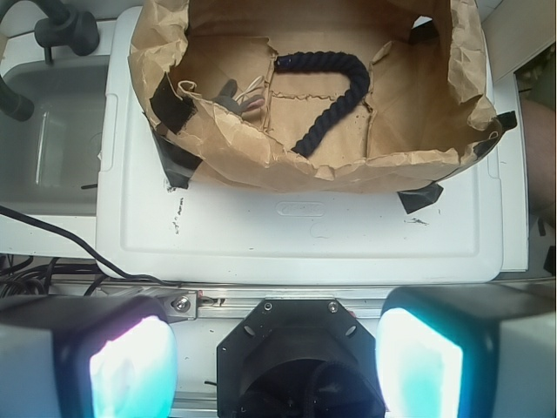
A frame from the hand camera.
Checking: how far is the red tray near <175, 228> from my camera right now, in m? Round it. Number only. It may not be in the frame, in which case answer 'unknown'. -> unknown
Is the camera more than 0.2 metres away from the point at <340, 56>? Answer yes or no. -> yes
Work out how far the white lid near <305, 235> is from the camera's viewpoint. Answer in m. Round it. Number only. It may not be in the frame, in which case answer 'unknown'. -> 0.28
